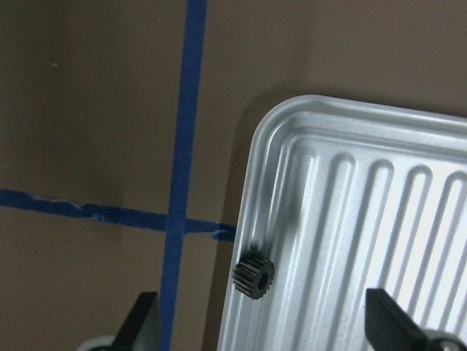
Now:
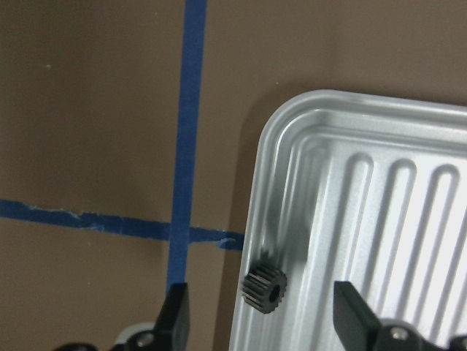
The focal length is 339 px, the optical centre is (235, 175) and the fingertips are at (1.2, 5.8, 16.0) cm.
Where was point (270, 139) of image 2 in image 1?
[262, 138]
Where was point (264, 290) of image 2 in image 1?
[253, 277]
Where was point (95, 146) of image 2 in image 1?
[97, 142]
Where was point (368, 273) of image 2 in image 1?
[349, 263]
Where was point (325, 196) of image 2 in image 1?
[311, 192]
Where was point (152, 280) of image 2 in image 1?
[148, 269]
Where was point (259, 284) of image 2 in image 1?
[249, 272]
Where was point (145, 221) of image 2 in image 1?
[144, 213]
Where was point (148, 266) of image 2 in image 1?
[145, 256]
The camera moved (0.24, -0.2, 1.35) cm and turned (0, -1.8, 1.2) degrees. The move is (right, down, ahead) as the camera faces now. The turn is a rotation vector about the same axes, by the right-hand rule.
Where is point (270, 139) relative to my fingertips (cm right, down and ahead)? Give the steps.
In image 1: (262, 138)
Lens distortion: small
Corrected for the turn = (262, 138) rotated by (0, 1.8, -1.2) degrees = (272, 137)
Shift in x = 272 - 270 = 2 px, too small to triangulate
Estimated depth: about 15.5 cm
Right of the camera = (x - centre x) * depth / focal length = (270 - 235) * 15.5 / 339 = 1.6 cm
Down from the camera = (y - centre y) * depth / focal length = (139 - 175) * 15.5 / 339 = -1.6 cm
From the fingertips = (right, down, depth) - fingertips = (1.6, -1.6, 15.5) - (1.2, 5.8, 16.0) = (0.4, -7.4, -0.5) cm
Between the fingers? no
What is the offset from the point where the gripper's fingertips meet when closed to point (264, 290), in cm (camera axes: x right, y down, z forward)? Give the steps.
In image 1: (253, 277)
Lens distortion: small
Corrected for the turn = (253, 277) rotated by (0, 1.8, -1.2) degrees = (266, 277)
Shift in y = 277 - 290 = -13 px
Pixels from centre = 277 - 175 = 102 px
Depth = (focal length * move down - pixels from centre * move ahead) / shift = (339 * (-0.2) - 102 * 1.35) / (-13) = (-67.8 - 137.7) / (-13) = -205.5 / (-13) = 15.8 cm
Right of the camera = (x - centre x) * depth / focal length = (264 - 235) * 15.8 / 339 = 1.4 cm
Down from the camera = (y - centre y) * depth / focal length = (290 - 175) * 15.8 / 339 = 5.4 cm
From the fingertips = (right, down, depth) - fingertips = (1.4, 5.4, 15.8) - (1.2, 5.8, 16.0) = (0.2, -0.4, -0.2) cm
Between the fingers? yes
